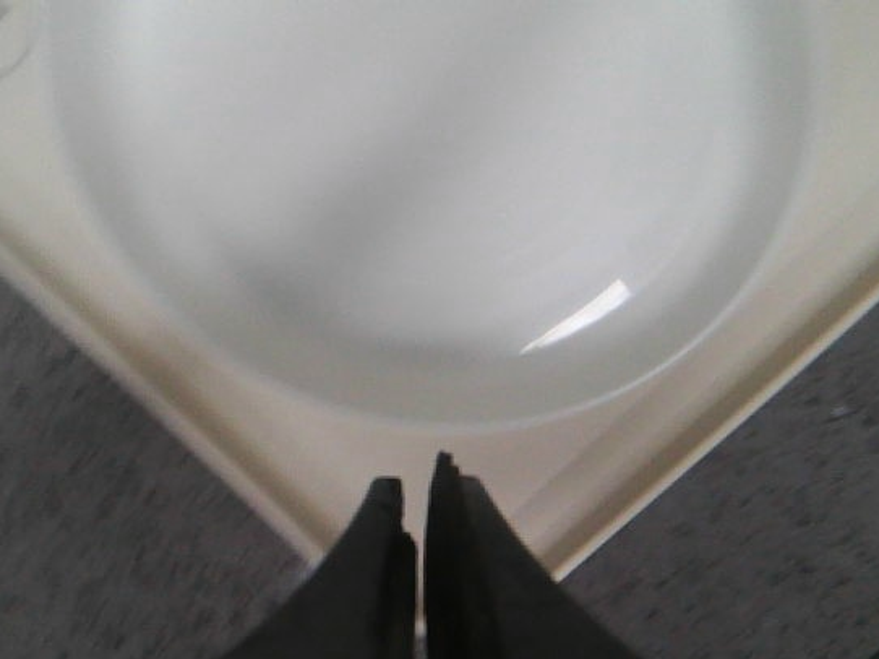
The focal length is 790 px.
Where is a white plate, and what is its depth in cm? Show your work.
Pixel: (463, 211)
Opposite edges: (98, 213), (784, 213)
Span in the image = 784 − 98 = 686 px
Actual span ≈ 16.6 cm
Distance from the camera = focal length × actual span / span in the image = 790 × 16.6 / 686 = 19.1 cm
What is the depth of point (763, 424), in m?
0.210
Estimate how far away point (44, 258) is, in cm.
21.2
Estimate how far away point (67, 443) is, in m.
0.219
